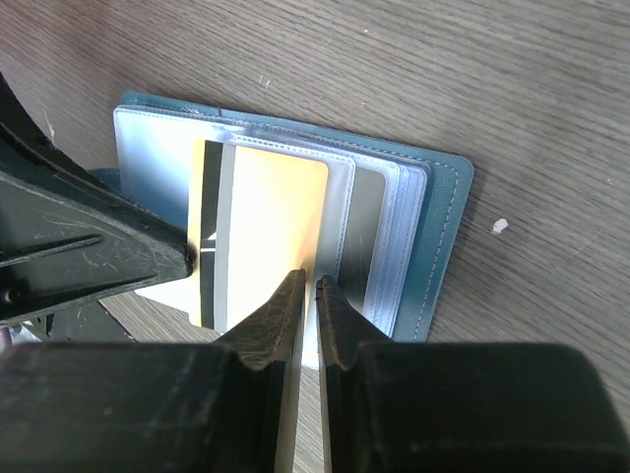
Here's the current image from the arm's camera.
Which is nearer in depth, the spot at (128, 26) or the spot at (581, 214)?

The spot at (581, 214)

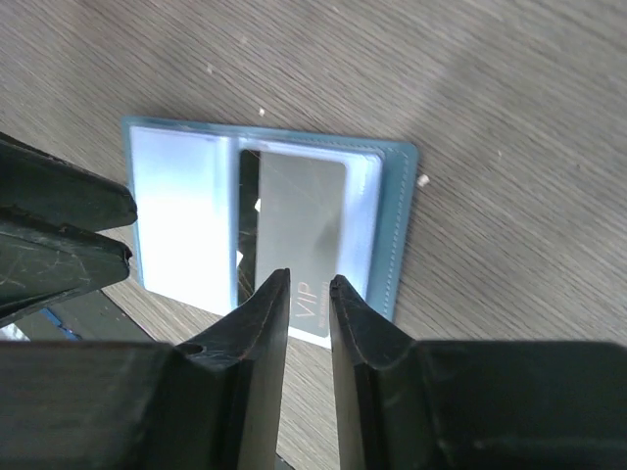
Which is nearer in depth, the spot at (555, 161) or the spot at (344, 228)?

The spot at (555, 161)

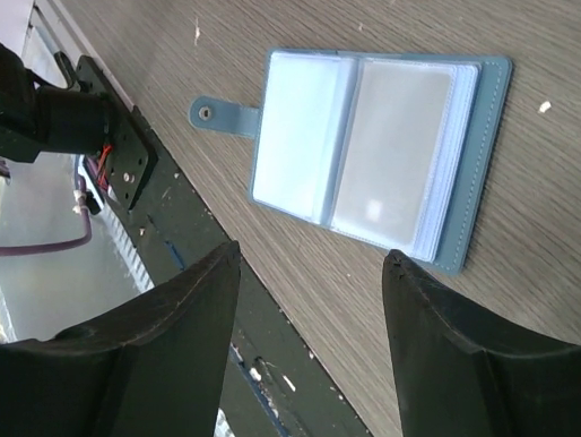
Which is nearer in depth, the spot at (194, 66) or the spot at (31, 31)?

The spot at (194, 66)

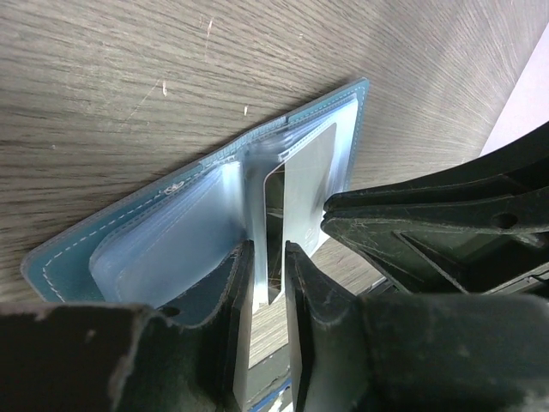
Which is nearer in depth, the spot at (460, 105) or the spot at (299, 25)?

The spot at (299, 25)

